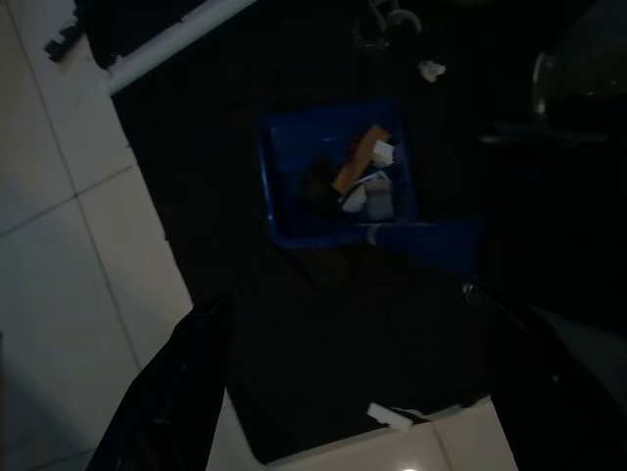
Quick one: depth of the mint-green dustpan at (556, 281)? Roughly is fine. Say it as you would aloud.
Not in view.
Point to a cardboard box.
Not in the image.
Can you see the dustpan? (yes/no)
Yes.
